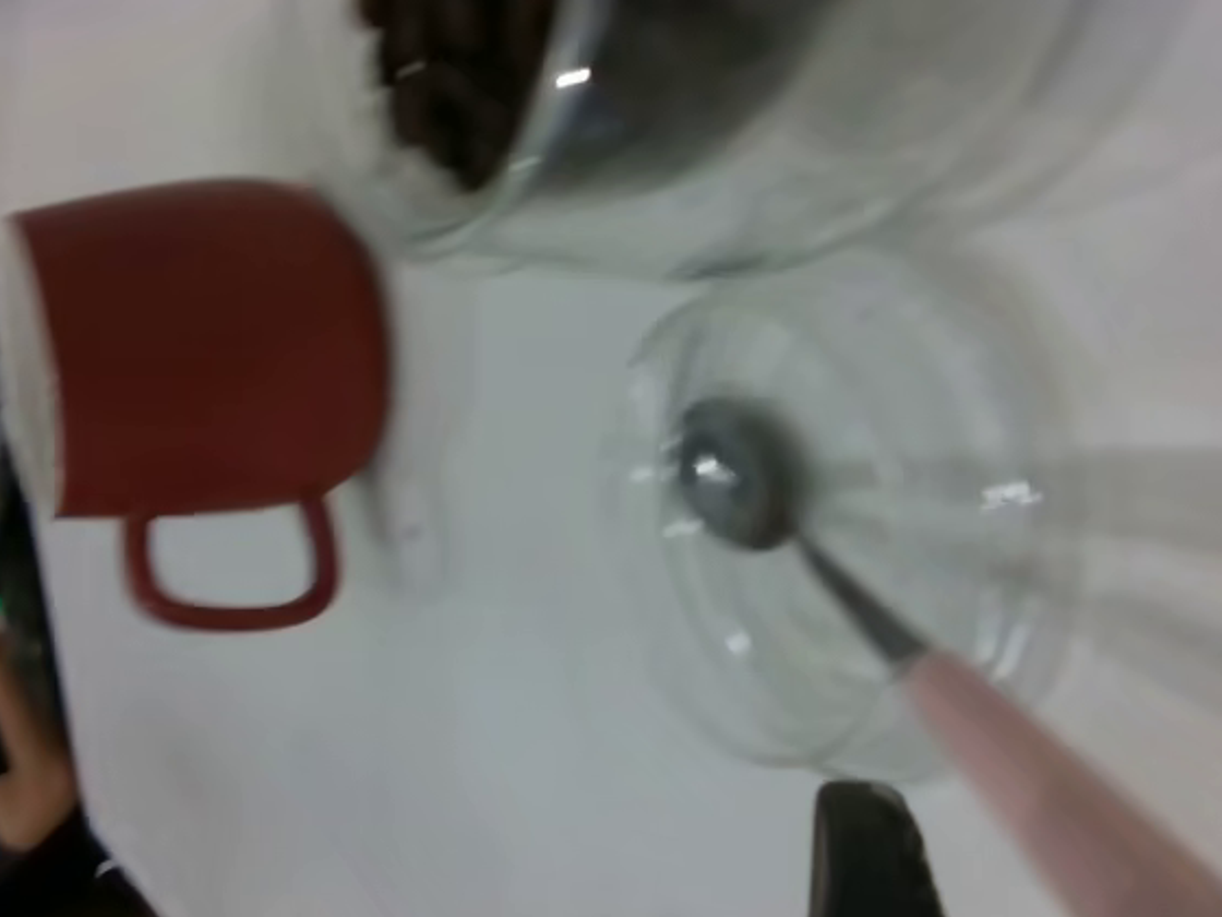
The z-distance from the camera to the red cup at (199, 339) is 332 mm.
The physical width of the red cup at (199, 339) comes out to 110 mm.
